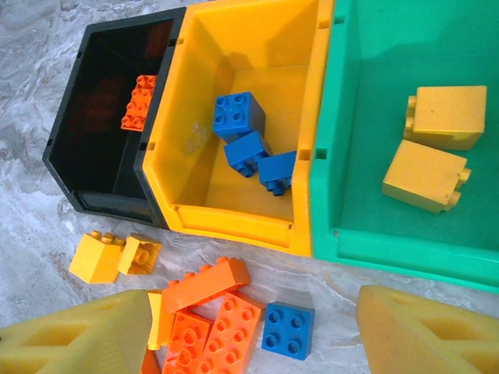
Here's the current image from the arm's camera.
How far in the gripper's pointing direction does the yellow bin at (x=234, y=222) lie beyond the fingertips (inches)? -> Roughly 4.7 in.
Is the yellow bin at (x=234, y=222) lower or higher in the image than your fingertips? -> Higher.
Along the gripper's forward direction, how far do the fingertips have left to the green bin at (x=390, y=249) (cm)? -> Roughly 7.6 cm.
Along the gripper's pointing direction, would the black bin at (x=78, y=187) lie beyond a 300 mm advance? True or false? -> False.
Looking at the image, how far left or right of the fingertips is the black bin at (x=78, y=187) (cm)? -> Left 16.9 cm.
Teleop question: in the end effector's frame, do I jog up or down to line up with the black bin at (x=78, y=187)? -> Down.
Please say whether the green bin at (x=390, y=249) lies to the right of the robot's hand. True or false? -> True.
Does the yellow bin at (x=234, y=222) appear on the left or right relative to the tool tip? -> Left.
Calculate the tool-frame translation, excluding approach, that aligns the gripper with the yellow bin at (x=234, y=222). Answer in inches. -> Left 0.5 in / down 1.8 in.
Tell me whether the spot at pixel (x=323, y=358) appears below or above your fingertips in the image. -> Below.
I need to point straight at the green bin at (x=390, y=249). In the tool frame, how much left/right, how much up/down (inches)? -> Right 3.2 in / down 1.5 in.
